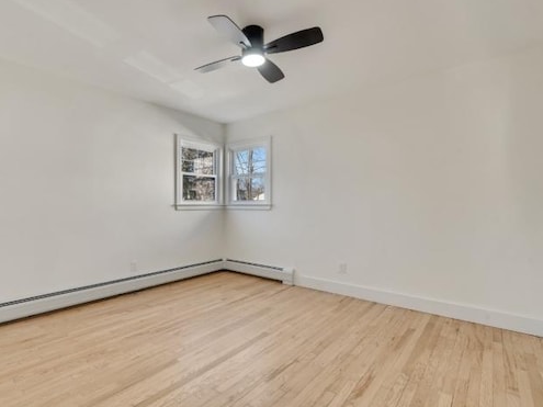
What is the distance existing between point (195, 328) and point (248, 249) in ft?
7.23

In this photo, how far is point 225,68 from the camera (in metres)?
3.05

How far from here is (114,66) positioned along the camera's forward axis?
2.90m

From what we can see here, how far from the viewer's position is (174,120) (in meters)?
4.36

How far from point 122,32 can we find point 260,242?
326cm

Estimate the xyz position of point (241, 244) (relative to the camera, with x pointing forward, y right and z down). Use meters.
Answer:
(4.94, -0.51, 0.67)

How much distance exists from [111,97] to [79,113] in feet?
1.53

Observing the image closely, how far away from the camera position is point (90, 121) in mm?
3362

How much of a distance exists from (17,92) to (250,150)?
3.07m

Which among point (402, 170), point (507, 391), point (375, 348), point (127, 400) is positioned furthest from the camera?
point (402, 170)

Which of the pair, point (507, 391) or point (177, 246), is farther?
point (177, 246)

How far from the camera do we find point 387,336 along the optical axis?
2.70m

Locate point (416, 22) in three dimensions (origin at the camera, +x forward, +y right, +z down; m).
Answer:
(2.39, 1.09, -1.38)

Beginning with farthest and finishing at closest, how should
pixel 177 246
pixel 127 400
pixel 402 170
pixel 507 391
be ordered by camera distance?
pixel 177 246
pixel 402 170
pixel 507 391
pixel 127 400

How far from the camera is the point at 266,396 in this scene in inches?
70.4

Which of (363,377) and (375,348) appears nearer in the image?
(363,377)

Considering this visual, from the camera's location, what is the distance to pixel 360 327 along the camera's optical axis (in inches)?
113

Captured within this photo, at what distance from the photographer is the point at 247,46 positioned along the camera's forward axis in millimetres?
2308

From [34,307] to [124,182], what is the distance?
166 cm

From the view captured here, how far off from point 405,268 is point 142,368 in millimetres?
2798

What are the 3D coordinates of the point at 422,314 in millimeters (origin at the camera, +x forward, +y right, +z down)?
(3259, 1536, 1139)

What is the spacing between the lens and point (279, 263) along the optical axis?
4.46m

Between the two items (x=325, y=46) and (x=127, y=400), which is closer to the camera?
(x=127, y=400)
